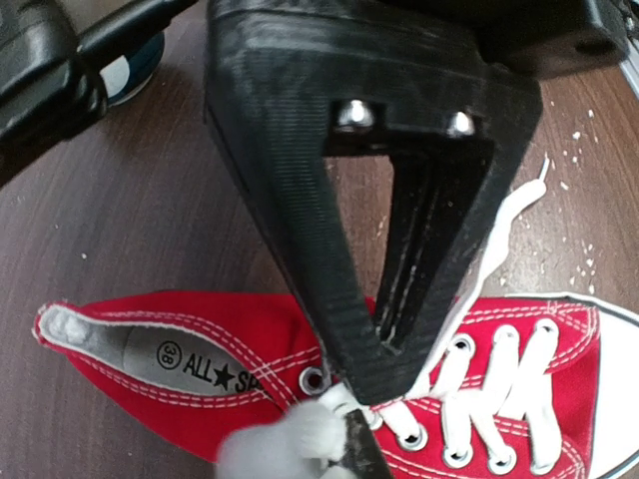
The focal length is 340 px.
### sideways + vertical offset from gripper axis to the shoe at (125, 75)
left 159 mm / up 125 mm

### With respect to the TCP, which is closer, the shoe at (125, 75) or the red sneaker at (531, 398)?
red sneaker

